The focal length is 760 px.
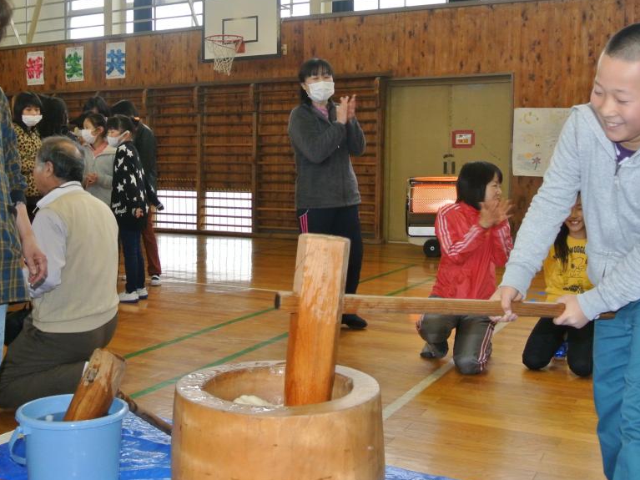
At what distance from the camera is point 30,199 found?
18.6 feet

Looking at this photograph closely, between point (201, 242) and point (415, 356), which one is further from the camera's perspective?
point (201, 242)

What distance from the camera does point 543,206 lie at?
2051 millimetres

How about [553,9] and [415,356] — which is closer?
[415,356]

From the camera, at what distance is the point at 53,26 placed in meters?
13.2

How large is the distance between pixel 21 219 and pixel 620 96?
1800 mm

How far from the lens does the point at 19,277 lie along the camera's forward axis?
2.16 m

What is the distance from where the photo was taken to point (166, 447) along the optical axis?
2.78 metres

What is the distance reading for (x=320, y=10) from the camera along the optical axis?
10545 mm

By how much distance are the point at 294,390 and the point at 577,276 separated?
298 cm

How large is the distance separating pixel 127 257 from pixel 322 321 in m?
4.33

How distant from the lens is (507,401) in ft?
11.4

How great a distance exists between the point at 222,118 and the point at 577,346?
796cm

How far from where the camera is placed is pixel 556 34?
28.9 ft

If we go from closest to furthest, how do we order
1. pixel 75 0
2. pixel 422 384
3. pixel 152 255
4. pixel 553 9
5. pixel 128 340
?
pixel 422 384
pixel 128 340
pixel 152 255
pixel 553 9
pixel 75 0

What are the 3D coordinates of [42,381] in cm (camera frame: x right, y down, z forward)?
(-112, 57, 304)

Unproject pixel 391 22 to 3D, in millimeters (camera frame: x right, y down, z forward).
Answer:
(918, -2790, 9673)

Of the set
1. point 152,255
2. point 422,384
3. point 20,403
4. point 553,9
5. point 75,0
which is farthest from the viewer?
point 75,0

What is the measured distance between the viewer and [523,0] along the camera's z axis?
351 inches

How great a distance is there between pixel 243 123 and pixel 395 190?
249 centimetres

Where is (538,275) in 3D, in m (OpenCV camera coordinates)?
(2.09, 0.34, 7.34)

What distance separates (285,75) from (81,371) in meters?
7.91
